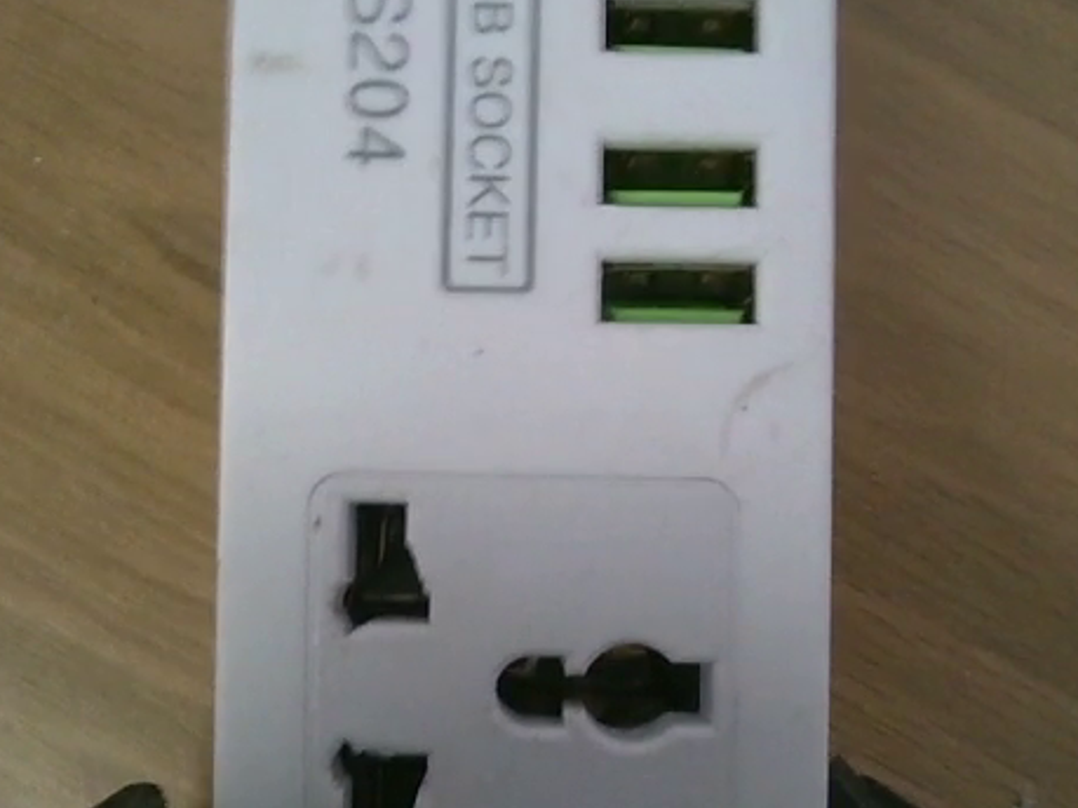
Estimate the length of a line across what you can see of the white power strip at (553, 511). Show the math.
Physical size ~ 4.8 cm
Opposite edges: (221, 508), (827, 515)
Size in pixels = sqrt((827 - 221)**2 + (515 - 508)**2) = 606 px
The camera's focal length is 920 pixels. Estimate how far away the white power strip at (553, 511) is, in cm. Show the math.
Depth = focal length * physical size / size in pixels = 920 * 4.8 / 606 = 7.3 cm
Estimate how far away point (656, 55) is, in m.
0.07
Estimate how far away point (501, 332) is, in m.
0.07
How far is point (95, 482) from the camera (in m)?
0.10
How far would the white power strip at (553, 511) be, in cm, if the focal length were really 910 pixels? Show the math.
Depth = focal length * physical size / size in pixels = 910 * 4.8 / 606 = 7.2 cm
